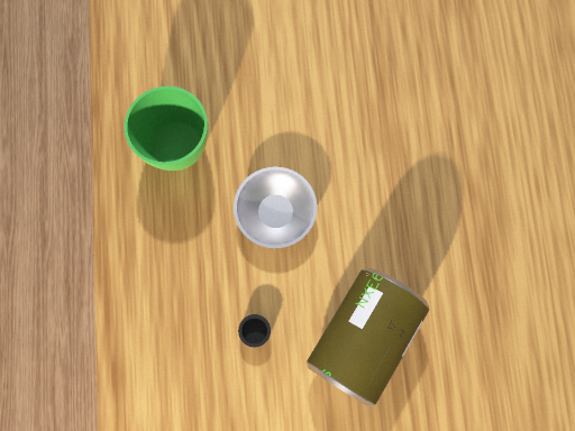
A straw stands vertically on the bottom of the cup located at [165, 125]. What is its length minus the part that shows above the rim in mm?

59

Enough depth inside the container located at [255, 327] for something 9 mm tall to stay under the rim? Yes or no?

yes

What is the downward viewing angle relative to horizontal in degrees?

78

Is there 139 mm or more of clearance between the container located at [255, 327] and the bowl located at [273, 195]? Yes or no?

no

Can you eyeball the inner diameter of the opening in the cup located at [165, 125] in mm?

74

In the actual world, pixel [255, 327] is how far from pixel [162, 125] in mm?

234

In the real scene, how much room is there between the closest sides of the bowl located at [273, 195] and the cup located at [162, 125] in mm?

50

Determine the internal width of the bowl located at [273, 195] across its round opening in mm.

78

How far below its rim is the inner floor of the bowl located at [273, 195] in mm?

20

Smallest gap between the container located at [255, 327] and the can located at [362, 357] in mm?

44

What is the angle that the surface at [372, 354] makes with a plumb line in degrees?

78

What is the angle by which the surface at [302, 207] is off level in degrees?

36

